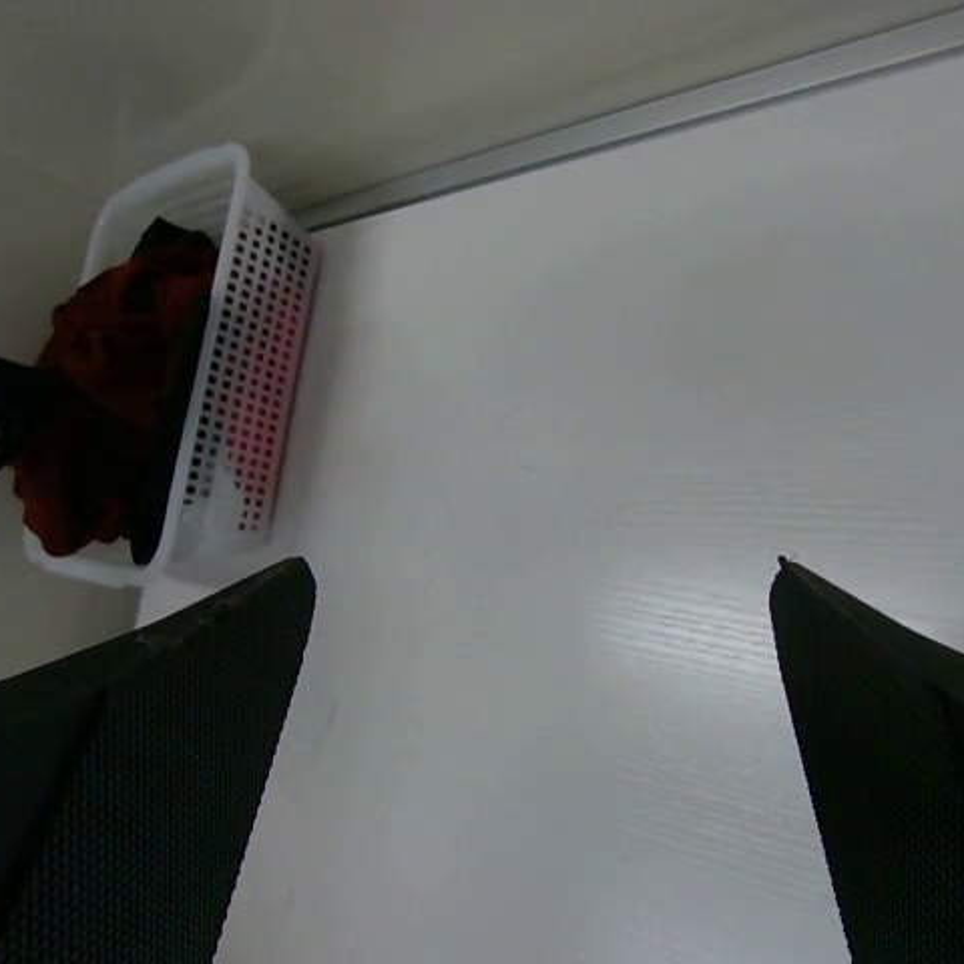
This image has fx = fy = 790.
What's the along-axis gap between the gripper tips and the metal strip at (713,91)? 41 cm
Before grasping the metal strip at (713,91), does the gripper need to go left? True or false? false
